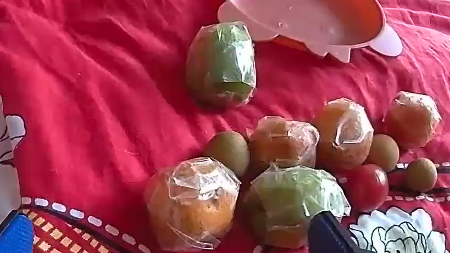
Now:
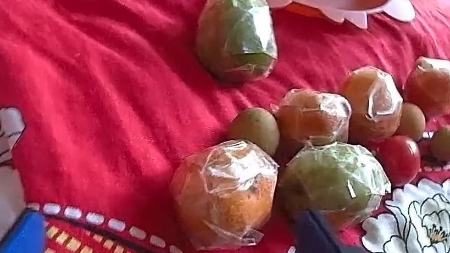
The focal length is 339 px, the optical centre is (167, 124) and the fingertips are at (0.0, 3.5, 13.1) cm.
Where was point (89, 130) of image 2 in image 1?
[81, 141]
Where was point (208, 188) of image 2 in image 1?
[171, 195]
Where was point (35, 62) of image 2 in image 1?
[41, 78]
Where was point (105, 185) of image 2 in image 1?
[89, 188]
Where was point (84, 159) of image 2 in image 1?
[74, 164]
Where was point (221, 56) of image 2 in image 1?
[204, 84]
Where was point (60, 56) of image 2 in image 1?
[64, 74]
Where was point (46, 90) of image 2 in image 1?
[48, 103]
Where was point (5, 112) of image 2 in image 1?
[11, 118]
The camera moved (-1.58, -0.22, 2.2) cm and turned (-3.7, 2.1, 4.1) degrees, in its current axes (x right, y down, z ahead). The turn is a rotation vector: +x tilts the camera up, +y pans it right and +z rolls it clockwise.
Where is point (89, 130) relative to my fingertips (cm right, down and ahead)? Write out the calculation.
Same point in image 1: (81, 141)
Lens distortion: small
With the camera's turn undone = (81, 141) rotated by (3.7, -2.1, -4.1) degrees = (68, 126)
Shift in x = 68 - 89 = -21 px
Pixels from centre = 68 - 167 = -99 px
Depth = (focal length * move right - pixels from centre * move ahead) / shift = (339 * (-1.58) - (-99) * 2.2) / (-21) = (-535.62 - (-217.8)) / (-21) = -317.82 / (-21) = 15.1 cm
Right of the camera = (x - centre x) * depth / focal length = (89 - 167) * 15.1 / 339 = -3.5 cm
Down from the camera = (y - centre y) * depth / focal length = (130 - 124) * 15.1 / 339 = 0.3 cm
From the fingertips = (right, down, depth) - fingertips = (-3.5, 0.3, 15.1) - (0.0, 3.5, 13.1) = (-3.5, -3.2, 2.0) cm
Between the fingers? no
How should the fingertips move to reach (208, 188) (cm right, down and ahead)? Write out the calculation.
Same point in image 1: (171, 195)
Lens distortion: small
With the camera's turn undone = (171, 195) rotated by (3.7, -2.1, -4.1) degrees = (163, 172)
Shift in x = 163 - 208 = -45 px
Pixels from centre = 163 - 167 = -4 px
Depth = (focal length * move right - pixels from centre * move ahead) / shift = (339 * (-1.58) - (-4) * 2.2) / (-45) = (-535.62 - (-8.8)) / (-45) = -526.82 / (-45) = 11.7 cm
Right of the camera = (x - centre x) * depth / focal length = (208 - 167) * 11.7 / 339 = 1.4 cm
Down from the camera = (y - centre y) * depth / focal length = (188 - 124) * 11.7 / 339 = 2.2 cm
From the fingertips = (right, down, depth) - fingertips = (1.4, 2.2, 11.7) - (0.0, 3.5, 13.1) = (1.4, -1.3, -1.4) cm
Between the fingers? maybe
